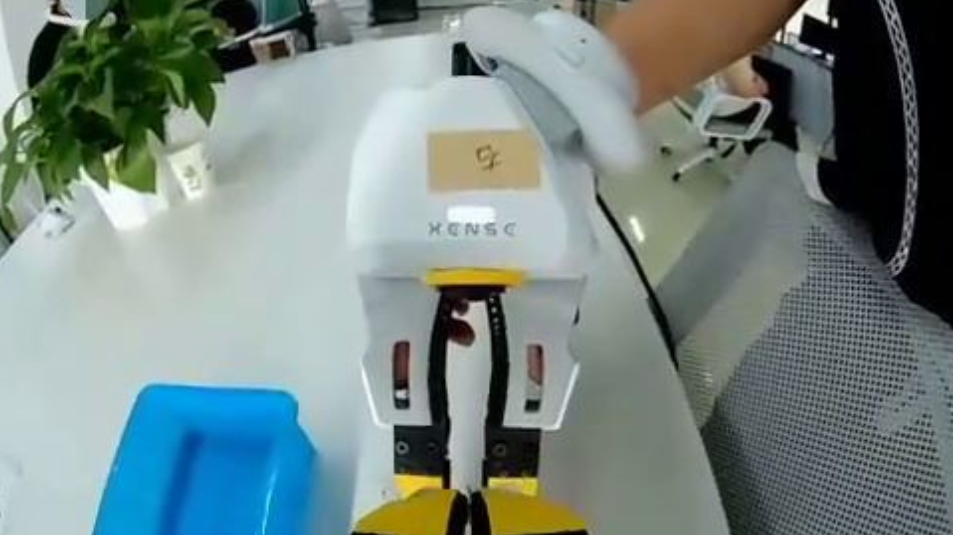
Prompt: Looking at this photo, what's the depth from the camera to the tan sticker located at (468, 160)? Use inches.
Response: 3.4

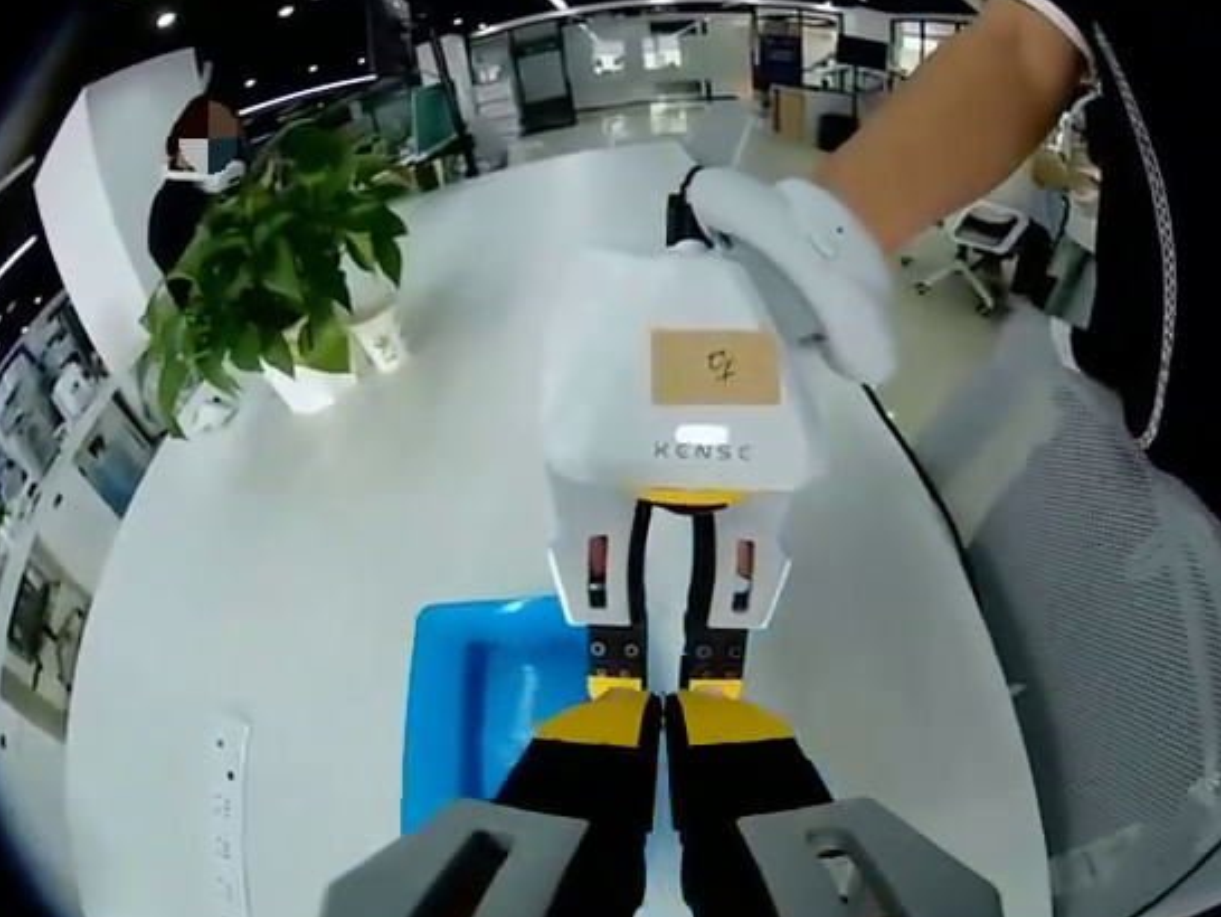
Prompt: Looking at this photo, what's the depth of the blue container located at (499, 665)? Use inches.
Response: 10.8

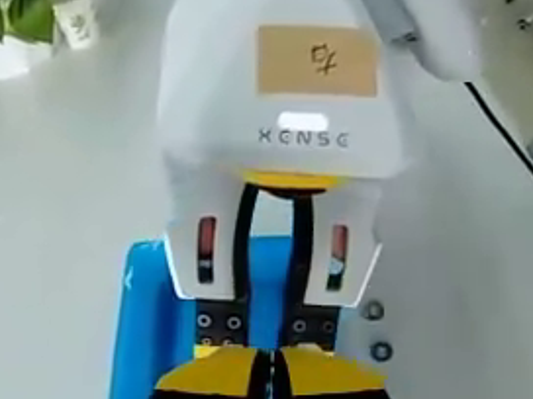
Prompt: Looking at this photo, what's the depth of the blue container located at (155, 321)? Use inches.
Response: 10.6

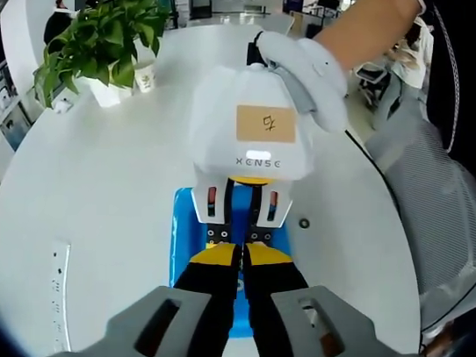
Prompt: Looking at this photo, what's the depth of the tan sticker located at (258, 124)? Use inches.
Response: 2.9

